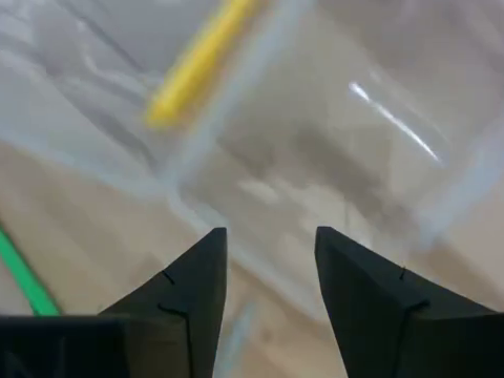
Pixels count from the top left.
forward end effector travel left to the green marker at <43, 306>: 4.0 inches.
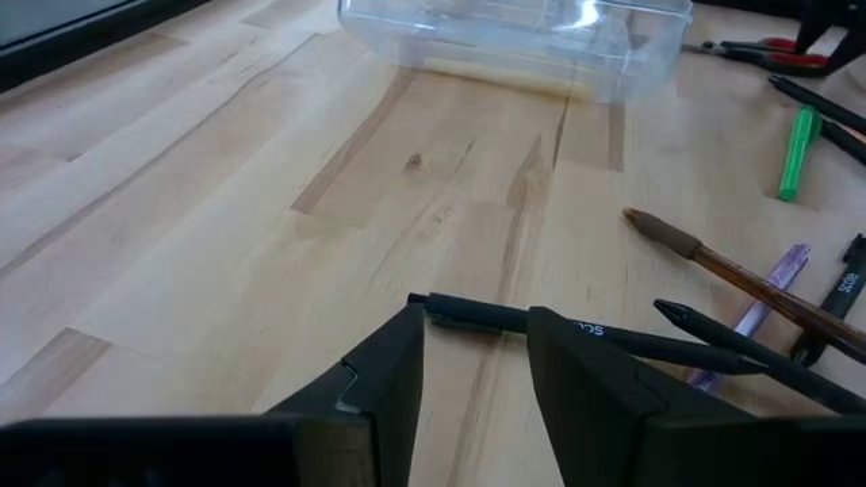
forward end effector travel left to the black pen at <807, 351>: 2.8 inches.
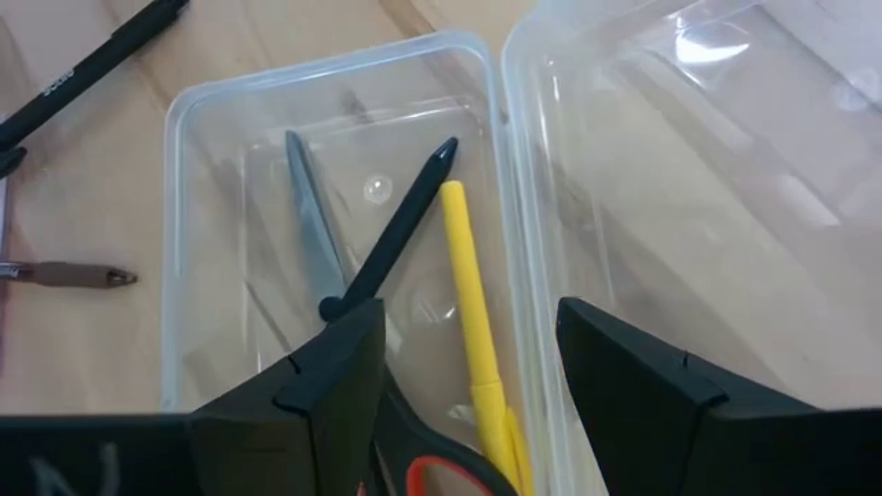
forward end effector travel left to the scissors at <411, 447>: 1.0 inches.
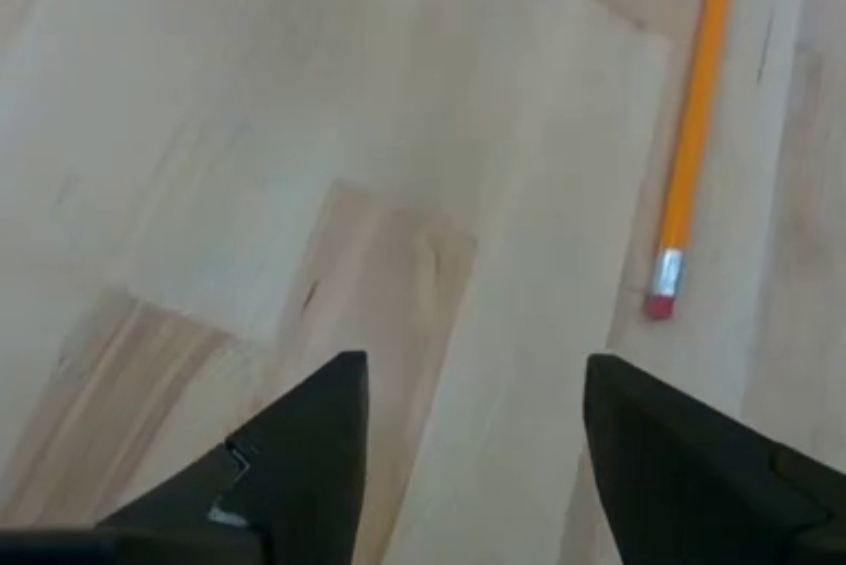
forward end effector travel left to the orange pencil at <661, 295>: 4.1 inches.
